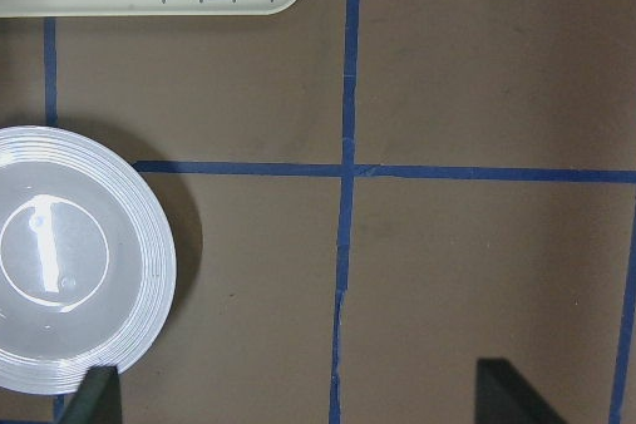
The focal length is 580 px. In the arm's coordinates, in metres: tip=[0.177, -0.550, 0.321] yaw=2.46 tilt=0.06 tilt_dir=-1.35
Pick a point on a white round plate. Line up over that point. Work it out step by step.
White round plate: at (40, 257)
Where the gripper would land: (285, 204)
Gap right in the image ≈ -0.209 m
Gap up in the image ≈ -0.042 m
Image right, in the arm's axes = (cos(yaw), sin(yaw)) = (cos(2.46), sin(2.46)) = (-0.777, 0.630)
Image up, in the arm's axes = (-sin(yaw), cos(yaw)) = (-0.630, -0.777)
Move = gap right × image right + gap up × image up = -0.209 × (-0.777, 0.630) + (-0.042) × (-0.630, -0.777) = (0.189, -0.099) m
Target = tip + move = (0.177, -0.550) + (0.189, -0.099) = (0.366, -0.649) m
Distance to move = √(0.189² + (-0.099)²) = 0.213 m
Lined up before moving (within 0.02 m)? 0.213 ≥ 0.02, so no
